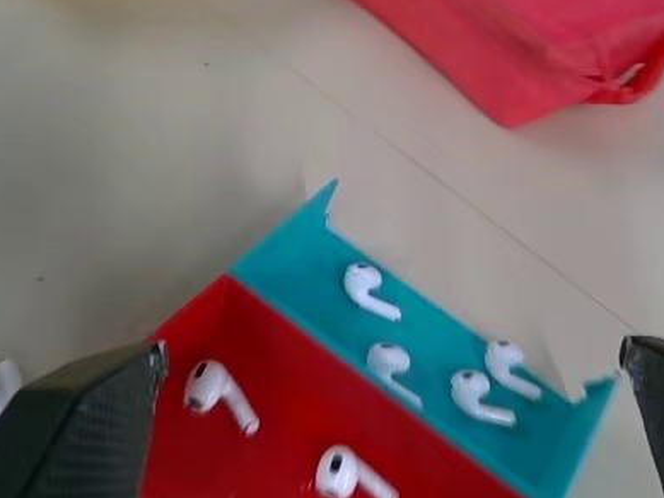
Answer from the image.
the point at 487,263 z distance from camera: 361 millimetres.
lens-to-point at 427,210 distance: 375 millimetres.
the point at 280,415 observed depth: 268 millimetres.
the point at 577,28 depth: 429 millimetres.
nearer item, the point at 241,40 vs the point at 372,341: The point at 372,341.
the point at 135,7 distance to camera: 417 millimetres.
